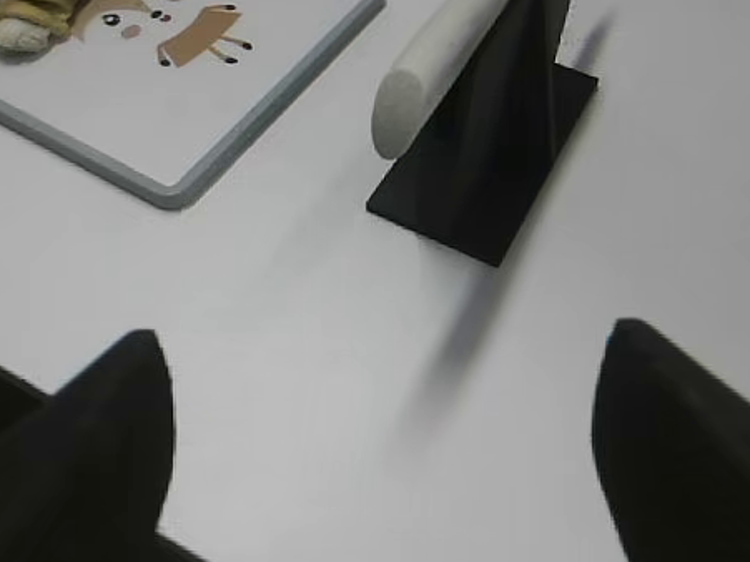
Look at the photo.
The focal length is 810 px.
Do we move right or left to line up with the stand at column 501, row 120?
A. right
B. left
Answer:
A. right
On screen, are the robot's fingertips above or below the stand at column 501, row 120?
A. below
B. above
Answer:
A. below
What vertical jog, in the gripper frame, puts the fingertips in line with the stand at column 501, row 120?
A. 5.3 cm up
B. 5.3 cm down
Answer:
B. 5.3 cm down
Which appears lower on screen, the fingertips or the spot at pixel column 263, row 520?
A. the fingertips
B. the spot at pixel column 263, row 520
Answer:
B. the spot at pixel column 263, row 520
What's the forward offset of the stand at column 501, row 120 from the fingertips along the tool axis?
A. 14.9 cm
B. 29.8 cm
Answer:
B. 29.8 cm
